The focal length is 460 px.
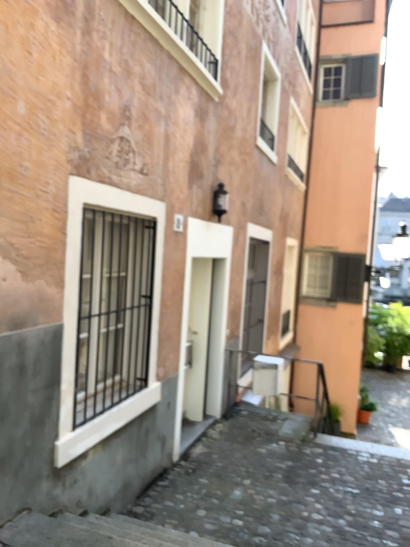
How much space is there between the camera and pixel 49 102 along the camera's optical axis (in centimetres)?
248

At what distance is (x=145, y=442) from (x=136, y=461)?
0.18m

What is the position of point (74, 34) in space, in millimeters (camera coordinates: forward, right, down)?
(2645, -753, -1364)

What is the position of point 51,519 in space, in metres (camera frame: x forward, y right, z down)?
(2.56, -0.86, 1.37)

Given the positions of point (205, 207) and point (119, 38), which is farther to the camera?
point (205, 207)

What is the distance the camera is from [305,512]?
3785 millimetres

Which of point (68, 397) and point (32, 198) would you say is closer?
point (32, 198)

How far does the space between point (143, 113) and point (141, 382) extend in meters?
2.18

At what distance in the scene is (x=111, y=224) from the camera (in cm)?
366

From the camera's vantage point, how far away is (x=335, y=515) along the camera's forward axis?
377 cm

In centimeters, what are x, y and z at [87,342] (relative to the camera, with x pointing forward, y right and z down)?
(347, -89, 53)

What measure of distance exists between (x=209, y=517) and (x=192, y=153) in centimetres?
320

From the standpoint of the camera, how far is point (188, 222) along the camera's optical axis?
4559mm

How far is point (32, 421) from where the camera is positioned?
2518 millimetres

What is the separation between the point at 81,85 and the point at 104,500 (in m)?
2.85

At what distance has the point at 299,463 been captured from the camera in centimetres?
464

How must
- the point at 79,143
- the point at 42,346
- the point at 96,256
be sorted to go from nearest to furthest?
the point at 42,346, the point at 79,143, the point at 96,256

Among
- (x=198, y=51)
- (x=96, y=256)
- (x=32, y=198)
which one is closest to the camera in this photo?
(x=32, y=198)

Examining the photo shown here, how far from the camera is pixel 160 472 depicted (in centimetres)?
429

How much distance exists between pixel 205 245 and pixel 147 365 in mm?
1597

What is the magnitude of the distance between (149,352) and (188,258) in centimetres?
114

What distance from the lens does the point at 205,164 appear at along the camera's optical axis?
4777 millimetres
